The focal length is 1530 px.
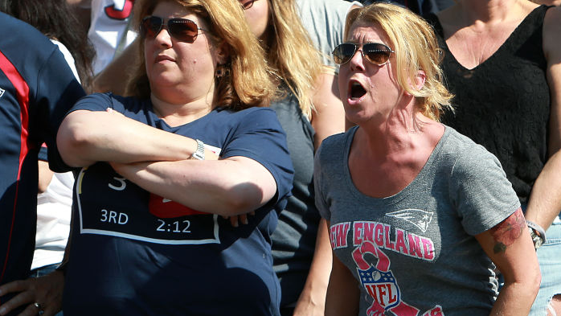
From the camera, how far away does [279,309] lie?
549 centimetres

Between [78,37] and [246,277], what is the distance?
2.64 metres

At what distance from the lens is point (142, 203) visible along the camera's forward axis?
16.1 ft

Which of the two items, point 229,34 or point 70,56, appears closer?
point 229,34

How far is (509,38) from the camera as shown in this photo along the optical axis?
19.0ft

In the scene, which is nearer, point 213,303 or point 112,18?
point 213,303

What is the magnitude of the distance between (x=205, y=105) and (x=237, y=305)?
39.6 inches

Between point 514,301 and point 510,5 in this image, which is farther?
point 510,5

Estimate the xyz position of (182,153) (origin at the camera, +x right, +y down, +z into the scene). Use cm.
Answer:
(-32, -2, 491)

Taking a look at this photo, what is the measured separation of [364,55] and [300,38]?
197cm

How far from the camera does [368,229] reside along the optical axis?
4.61 m

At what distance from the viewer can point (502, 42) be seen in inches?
229

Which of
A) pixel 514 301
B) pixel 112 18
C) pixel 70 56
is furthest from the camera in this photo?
pixel 112 18

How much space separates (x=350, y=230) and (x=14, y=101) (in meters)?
1.18

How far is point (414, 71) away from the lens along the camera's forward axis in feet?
15.6

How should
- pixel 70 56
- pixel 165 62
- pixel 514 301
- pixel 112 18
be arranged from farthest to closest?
pixel 112 18 > pixel 70 56 > pixel 165 62 > pixel 514 301

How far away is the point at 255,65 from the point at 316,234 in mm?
798

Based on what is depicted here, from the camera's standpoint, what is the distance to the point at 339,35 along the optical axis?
7.30 m

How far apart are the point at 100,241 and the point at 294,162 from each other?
142 centimetres

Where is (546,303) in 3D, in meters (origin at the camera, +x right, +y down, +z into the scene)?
(0.90, 0.49, 5.19)

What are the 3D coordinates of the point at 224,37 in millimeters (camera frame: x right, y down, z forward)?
(-206, -444, 5652)

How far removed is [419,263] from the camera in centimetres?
451

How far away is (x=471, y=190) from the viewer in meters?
4.35
